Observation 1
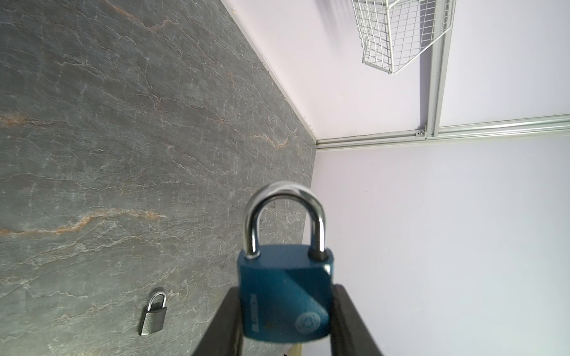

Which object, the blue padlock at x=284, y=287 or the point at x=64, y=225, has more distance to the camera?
Between the blue padlock at x=284, y=287 and the point at x=64, y=225, the greater distance from the camera belongs to the point at x=64, y=225.
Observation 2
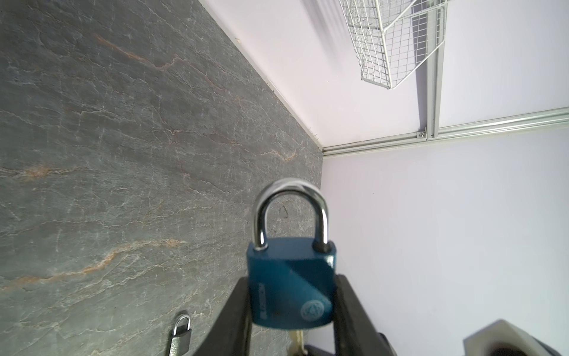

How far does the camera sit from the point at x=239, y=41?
From where the picture was taken, the point at x=239, y=41 is about 46.9 cm away.
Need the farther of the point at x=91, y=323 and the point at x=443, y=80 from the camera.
Between the point at x=443, y=80 and the point at x=91, y=323, the one that lies farther from the camera is the point at x=443, y=80.
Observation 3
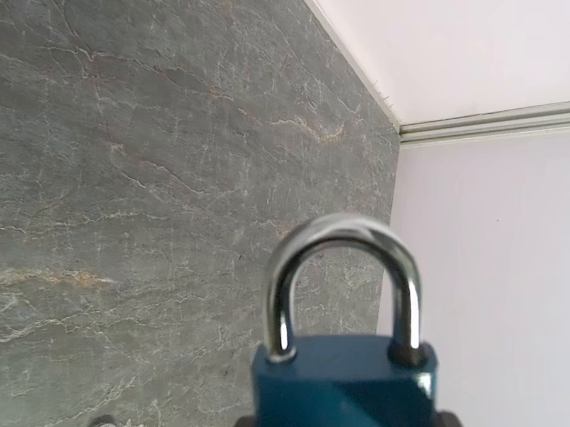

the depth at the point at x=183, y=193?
The camera depth at the point at x=183, y=193 is 41.4 cm.
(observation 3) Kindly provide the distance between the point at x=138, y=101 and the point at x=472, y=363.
Taking depth into account, the point at x=138, y=101 and the point at x=472, y=363 are 63.2 cm apart.
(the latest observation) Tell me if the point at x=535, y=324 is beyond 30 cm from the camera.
yes
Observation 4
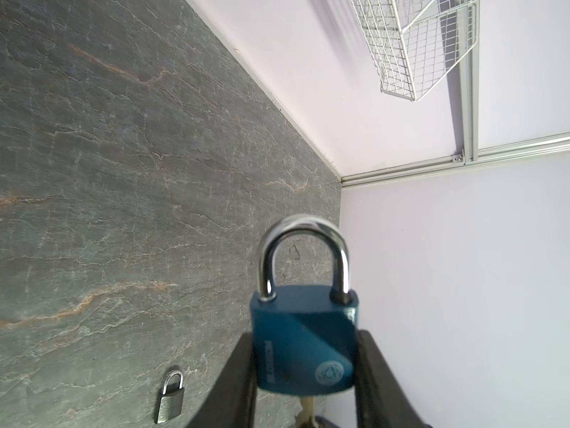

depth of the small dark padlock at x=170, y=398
The camera depth at the small dark padlock at x=170, y=398 is 31.9 cm.
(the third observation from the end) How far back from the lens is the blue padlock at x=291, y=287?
The camera sees the blue padlock at x=291, y=287 at a depth of 8.0 cm.
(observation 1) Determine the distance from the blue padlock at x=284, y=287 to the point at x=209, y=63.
From the blue padlock at x=284, y=287 to the point at x=209, y=63 it is 43.0 cm.
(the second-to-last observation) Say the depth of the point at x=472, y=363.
Judging by eye, the point at x=472, y=363 is 67.6 cm from the camera.
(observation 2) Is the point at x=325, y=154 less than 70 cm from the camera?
no
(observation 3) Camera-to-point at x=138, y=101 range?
The distance between the lens and the point at x=138, y=101 is 37.8 cm.
